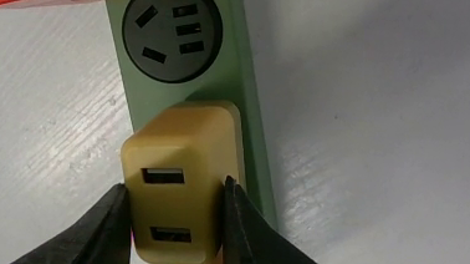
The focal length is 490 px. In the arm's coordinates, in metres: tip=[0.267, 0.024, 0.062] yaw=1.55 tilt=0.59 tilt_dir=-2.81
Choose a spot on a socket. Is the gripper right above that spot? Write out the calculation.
Socket: pixel (173, 30)
Spot straight below the gripper: (219, 133)
Gap right in the image ≈ -0.011 m
Gap up in the image ≈ 0.046 m
Image right, in the arm's axes = (cos(yaw), sin(yaw)) = (cos(1.55), sin(1.55)) = (0.021, 1.000)
Image up, in the arm's axes = (-sin(yaw), cos(yaw)) = (-1.000, 0.021)
Move = gap right × image right + gap up × image up = -0.011 × (0.021, 1.000) + 0.046 × (-1.000, 0.021) = (-0.046, -0.010) m
Goal = tip + move = (0.267, 0.024) + (-0.046, -0.010) = (0.221, 0.014) m
Length of the move = √((-0.046)² + (-0.010)²) = 0.047 m
Lined up (within 0.02 m)? 0.047 ≥ 0.02, so no
